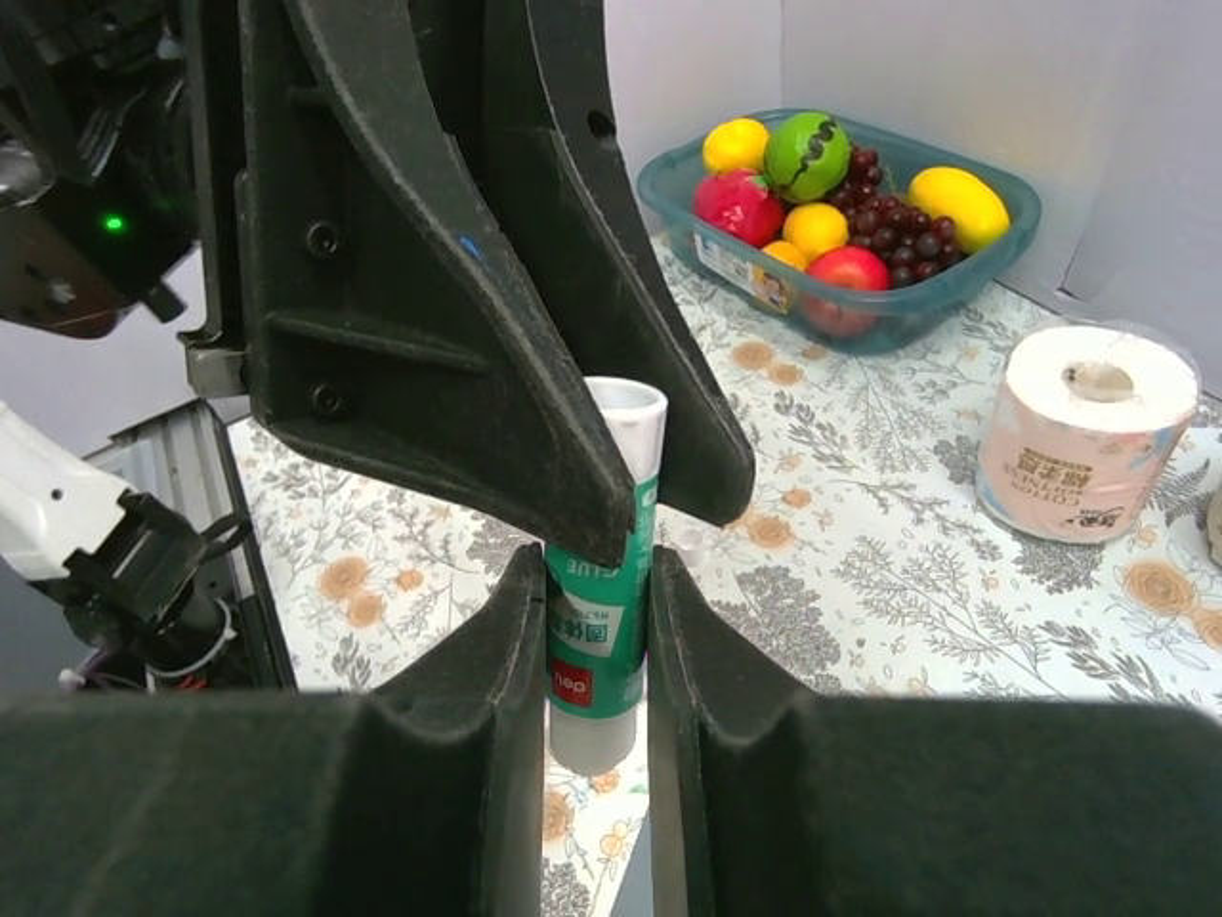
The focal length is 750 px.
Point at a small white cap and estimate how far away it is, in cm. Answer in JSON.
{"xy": [600, 749], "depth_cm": 13.9}
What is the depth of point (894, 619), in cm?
49.5
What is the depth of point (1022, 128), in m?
0.654
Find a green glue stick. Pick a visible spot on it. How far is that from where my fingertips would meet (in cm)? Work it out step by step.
Where the fingertips would meet: at (604, 563), depth: about 14.9 cm
Green glue stick: at (596, 602), depth: about 12.1 cm
Ahead = object depth - fingertip depth = 12.1 - 14.9 = -2.8 cm
Right of the fingertips: about -0.1 cm
Down from the fingertips: about 0.3 cm
Total distance = sqrt(ahead^2 + right^2 + down^2) = sqrt((-2.8)^2 + (-0.1)^2 + 0.3^2) = 2.8 cm
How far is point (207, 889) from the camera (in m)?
0.029
